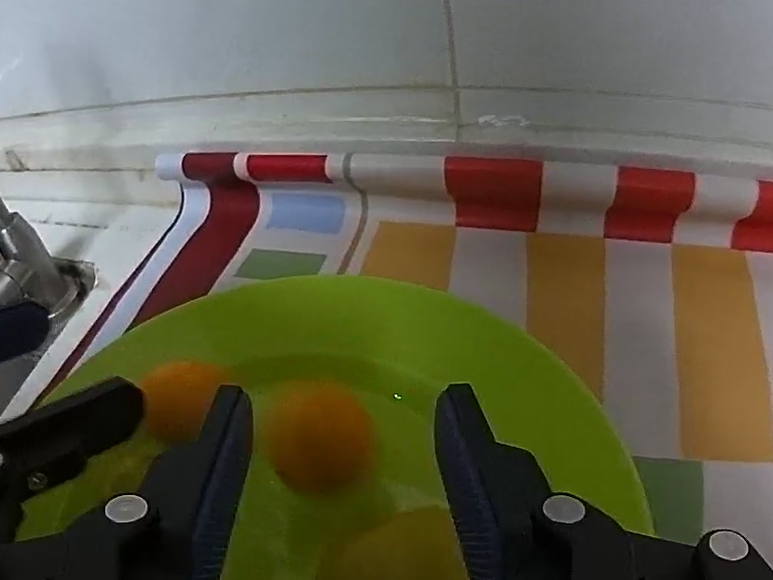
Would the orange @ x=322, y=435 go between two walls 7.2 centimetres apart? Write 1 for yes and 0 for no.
1
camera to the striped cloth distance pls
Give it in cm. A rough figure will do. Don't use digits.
eighteen centimetres
